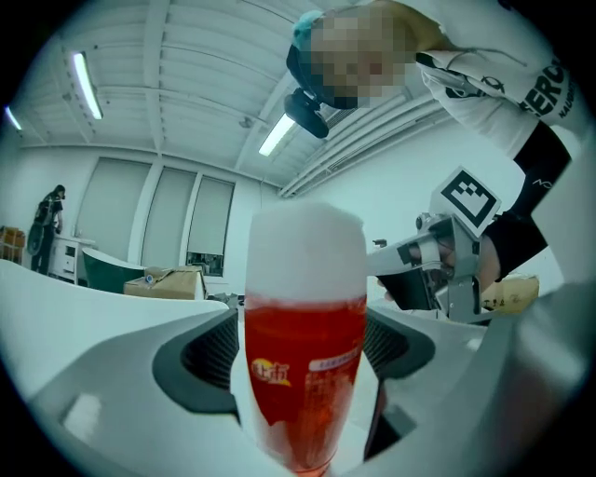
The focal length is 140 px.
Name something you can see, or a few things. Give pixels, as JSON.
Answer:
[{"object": "bottle", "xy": [305, 373]}, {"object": "matt white cap", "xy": [305, 252]}]

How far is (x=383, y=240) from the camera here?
159.4 centimetres

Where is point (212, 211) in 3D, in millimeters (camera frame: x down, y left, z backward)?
(-562, 1776, -2601)

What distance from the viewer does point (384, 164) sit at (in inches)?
67.33

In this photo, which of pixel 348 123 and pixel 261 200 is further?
pixel 261 200

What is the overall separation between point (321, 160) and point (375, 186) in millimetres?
978

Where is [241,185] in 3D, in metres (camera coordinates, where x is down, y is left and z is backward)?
(-1.208, 1.301, -2.937)

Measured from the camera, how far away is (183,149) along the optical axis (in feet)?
6.644

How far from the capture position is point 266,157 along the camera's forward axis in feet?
8.388

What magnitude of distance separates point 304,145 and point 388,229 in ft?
6.450

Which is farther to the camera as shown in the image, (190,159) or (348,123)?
(190,159)

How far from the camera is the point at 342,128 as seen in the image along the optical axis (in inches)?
63.60

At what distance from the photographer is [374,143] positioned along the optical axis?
1759mm

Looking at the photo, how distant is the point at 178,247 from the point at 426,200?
12.584 ft

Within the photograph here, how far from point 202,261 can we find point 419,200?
11.642 ft

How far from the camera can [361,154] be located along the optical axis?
77.30 inches

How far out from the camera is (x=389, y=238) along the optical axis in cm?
157.9

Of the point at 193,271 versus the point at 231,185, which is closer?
the point at 193,271
